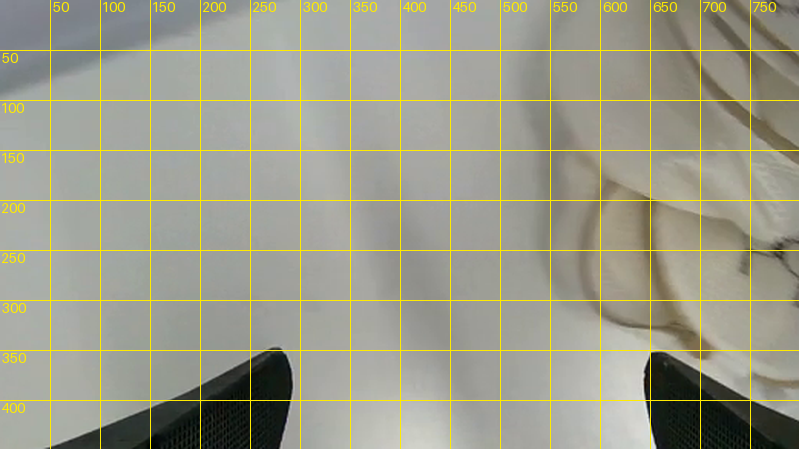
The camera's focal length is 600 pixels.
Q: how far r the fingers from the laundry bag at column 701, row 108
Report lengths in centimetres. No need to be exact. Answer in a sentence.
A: From the end effector fingertips to the laundry bag at column 701, row 108 it is 23 cm.
